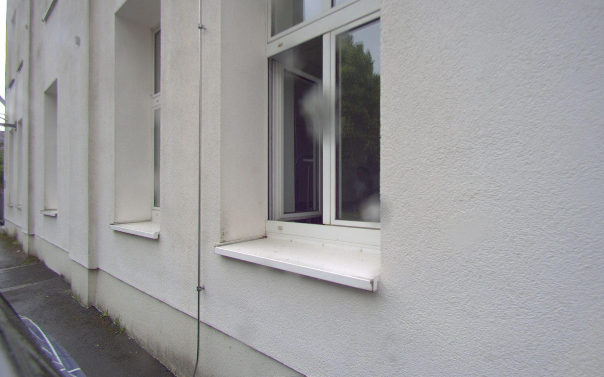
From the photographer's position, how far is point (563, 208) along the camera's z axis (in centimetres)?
455

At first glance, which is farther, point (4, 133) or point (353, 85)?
point (4, 133)

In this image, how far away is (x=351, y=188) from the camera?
6.03ft

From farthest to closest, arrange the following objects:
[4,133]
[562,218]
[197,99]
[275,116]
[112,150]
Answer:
[4,133] → [562,218] → [112,150] → [275,116] → [197,99]

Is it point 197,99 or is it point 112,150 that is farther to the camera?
point 112,150

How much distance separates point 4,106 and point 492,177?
12128 millimetres

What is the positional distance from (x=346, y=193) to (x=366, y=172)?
0.59ft

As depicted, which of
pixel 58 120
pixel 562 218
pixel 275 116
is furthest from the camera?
pixel 58 120

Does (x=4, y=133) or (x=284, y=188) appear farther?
(x=4, y=133)

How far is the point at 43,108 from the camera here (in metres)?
6.08

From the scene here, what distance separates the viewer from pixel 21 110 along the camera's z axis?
8000 mm

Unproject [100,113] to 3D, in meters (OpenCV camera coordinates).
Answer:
(-2.34, -0.85, 3.73)

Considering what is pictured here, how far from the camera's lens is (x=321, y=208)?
9.01 ft

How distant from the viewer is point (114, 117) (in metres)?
3.36

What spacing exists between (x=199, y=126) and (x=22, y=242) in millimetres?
8463

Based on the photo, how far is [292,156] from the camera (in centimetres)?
245

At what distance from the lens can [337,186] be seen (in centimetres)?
194

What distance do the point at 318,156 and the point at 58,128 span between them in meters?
4.88

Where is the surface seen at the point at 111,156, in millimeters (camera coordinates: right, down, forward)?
(-2029, -331, 3434)

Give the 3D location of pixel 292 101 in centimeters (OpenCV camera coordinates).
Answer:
(-4, -65, 244)

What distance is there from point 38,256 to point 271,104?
22.1 ft

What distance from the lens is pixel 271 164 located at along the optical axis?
229 centimetres

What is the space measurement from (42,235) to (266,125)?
6082 millimetres
